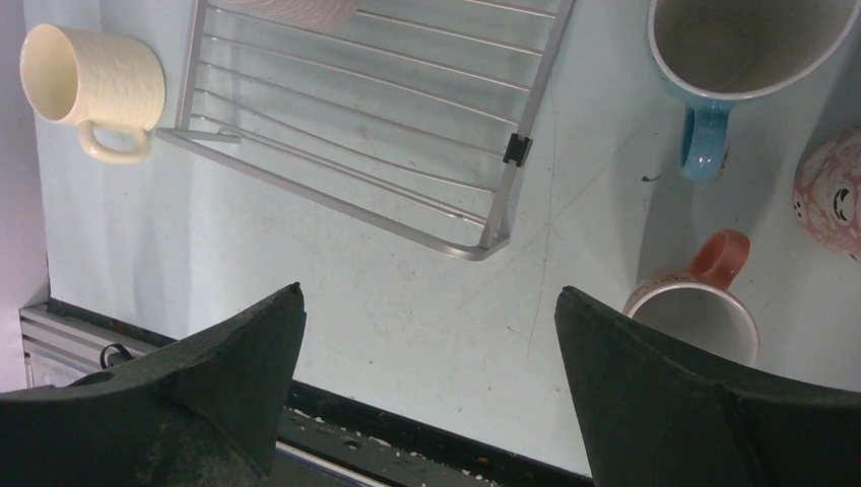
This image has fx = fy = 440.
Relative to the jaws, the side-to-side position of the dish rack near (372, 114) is 53 mm left.
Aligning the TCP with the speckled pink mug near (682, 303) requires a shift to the right.
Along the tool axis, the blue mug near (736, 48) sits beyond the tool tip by 189 mm.
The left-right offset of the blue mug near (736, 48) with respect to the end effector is 195 mm right.
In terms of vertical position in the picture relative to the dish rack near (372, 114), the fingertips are further down.
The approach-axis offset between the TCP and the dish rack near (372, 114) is 253 mm.
